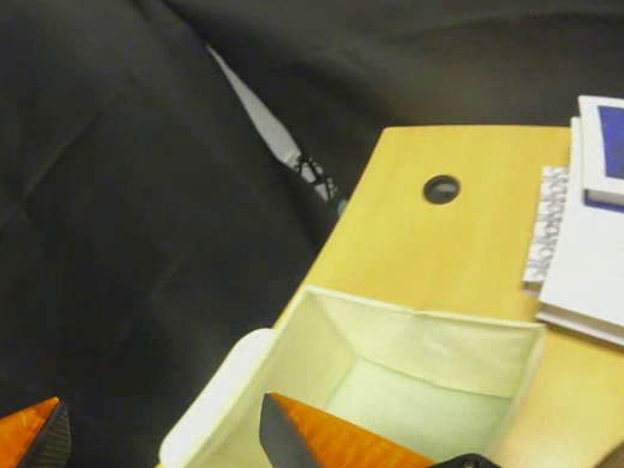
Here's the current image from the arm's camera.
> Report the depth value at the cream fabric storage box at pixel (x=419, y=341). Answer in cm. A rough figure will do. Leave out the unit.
30
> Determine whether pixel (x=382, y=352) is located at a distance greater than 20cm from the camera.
yes
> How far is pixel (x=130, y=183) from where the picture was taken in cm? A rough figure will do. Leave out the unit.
69
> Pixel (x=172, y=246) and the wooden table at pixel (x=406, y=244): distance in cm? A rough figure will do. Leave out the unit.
49
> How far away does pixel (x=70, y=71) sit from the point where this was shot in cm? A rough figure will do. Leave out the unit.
57
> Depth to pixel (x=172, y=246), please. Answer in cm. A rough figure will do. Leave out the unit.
78
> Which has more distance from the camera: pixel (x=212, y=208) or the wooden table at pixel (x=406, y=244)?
pixel (x=212, y=208)
